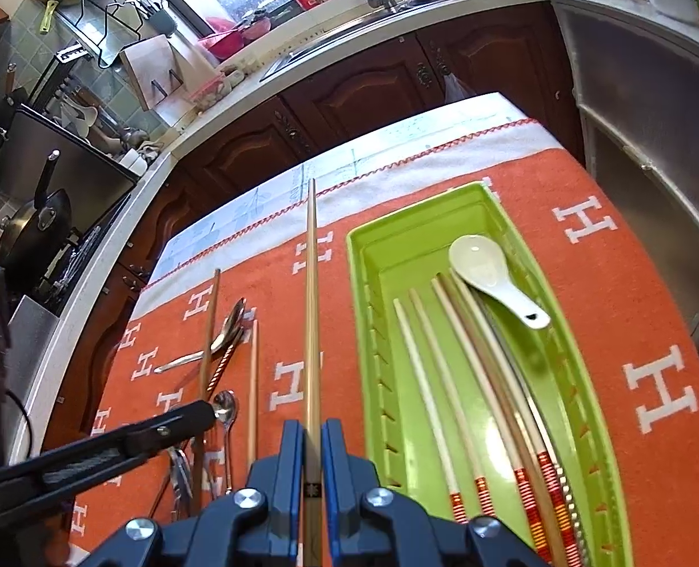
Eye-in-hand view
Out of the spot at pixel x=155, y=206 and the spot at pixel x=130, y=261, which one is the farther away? The spot at pixel x=155, y=206
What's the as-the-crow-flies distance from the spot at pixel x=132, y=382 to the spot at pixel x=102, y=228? 55.7 cm
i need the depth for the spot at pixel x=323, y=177 47.6 cm
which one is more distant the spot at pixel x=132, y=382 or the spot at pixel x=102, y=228 The spot at pixel x=102, y=228
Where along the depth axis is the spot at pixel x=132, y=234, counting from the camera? 66.2 cm
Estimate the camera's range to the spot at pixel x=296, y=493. 7.6 cm
